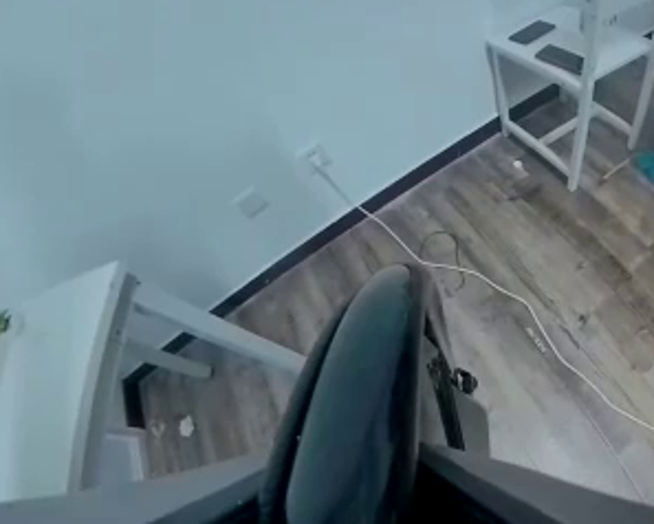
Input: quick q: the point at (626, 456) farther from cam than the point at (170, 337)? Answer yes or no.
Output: No
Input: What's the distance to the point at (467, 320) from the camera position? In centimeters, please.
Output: 97.0 cm
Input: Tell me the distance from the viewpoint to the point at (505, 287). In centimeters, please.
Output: 95.8 cm
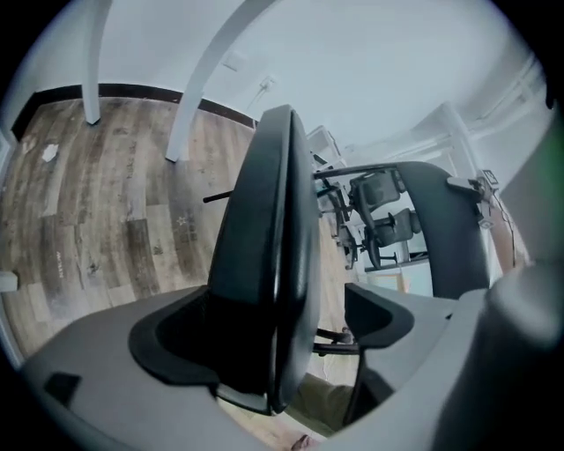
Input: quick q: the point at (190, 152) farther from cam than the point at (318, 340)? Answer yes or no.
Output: No
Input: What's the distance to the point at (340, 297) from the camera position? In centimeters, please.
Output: 143.9 cm
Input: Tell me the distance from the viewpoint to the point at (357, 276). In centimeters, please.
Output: 214.3 cm
